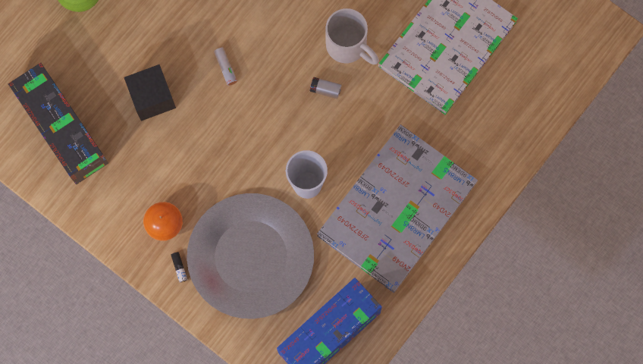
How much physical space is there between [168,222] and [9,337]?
95.0cm

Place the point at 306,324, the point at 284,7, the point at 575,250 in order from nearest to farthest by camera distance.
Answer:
the point at 306,324, the point at 284,7, the point at 575,250

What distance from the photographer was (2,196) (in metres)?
3.346

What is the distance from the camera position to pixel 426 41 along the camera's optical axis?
8.460 ft

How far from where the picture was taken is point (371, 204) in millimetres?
2515

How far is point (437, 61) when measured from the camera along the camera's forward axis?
8.435ft

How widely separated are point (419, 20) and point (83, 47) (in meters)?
0.586

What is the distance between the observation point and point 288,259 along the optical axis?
2.516 metres

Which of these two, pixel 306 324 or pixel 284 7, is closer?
pixel 306 324

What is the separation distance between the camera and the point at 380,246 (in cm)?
250.0

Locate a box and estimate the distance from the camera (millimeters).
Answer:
(331,326), 2405 millimeters

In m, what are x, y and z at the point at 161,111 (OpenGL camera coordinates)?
(-0.274, 0.121, -2.561)

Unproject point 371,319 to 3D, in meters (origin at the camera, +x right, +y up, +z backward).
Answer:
(0.081, -0.226, -2.458)

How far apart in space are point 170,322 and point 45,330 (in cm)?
27.4

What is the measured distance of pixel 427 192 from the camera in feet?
8.264

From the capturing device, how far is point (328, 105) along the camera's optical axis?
257.8 cm

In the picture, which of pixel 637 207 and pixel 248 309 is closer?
pixel 248 309

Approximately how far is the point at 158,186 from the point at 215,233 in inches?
5.09
